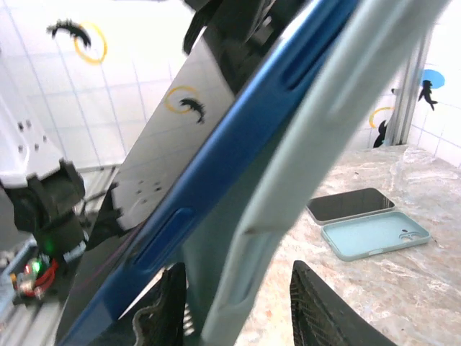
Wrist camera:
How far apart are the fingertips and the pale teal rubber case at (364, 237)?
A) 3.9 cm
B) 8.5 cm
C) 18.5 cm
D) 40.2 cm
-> D)
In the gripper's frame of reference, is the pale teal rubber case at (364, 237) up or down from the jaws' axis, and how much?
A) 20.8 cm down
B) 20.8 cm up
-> A)
